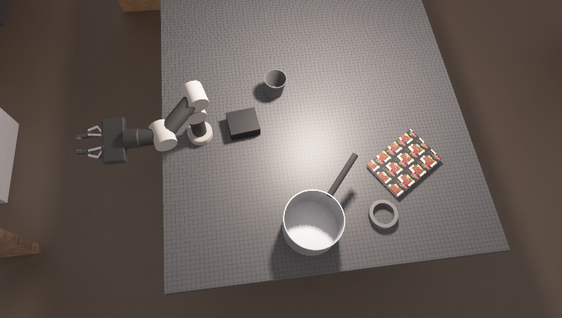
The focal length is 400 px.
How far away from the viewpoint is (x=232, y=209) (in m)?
1.406

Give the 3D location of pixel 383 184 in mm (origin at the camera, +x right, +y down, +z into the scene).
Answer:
(376, 94, 1472)

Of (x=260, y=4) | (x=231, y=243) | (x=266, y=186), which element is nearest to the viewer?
(x=231, y=243)

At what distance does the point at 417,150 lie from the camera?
151.4 centimetres

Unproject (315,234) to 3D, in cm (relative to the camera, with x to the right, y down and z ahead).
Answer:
(11.8, 26.1, 138.0)

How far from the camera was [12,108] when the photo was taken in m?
2.332

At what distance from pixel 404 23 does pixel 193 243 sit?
1.308 meters

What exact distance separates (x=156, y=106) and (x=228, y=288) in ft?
3.728

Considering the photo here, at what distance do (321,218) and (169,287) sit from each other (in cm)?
55.3

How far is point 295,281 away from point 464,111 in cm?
147.6

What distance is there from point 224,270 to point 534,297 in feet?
5.519

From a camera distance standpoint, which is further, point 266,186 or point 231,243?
point 266,186

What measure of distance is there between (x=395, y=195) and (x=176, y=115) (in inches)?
32.00

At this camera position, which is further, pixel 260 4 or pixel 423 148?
pixel 260 4

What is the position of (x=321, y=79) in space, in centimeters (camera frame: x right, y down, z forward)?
(16.5, -32.8, 164.8)

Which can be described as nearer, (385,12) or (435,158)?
(435,158)

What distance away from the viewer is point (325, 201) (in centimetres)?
138.4

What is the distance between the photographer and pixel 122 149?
1229mm

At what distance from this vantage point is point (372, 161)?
58.47 inches

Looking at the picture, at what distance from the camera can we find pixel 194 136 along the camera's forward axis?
147.5cm

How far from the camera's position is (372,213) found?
1401mm

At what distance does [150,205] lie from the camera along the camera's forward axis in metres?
2.139

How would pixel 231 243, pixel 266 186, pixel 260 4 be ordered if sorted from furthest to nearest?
pixel 260 4 > pixel 266 186 > pixel 231 243
